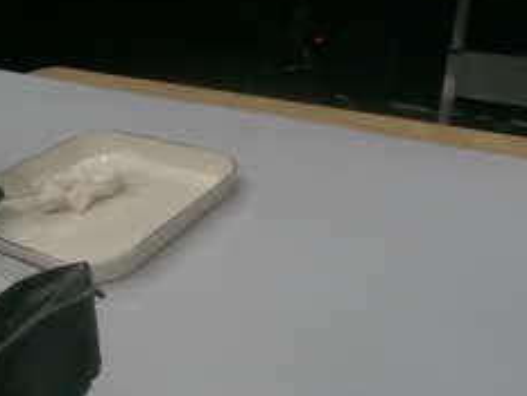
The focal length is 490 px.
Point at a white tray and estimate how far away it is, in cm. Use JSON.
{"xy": [109, 236], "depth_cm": 30.3}
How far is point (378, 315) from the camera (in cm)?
24.3
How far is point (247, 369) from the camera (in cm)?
21.7
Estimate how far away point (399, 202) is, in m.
0.333
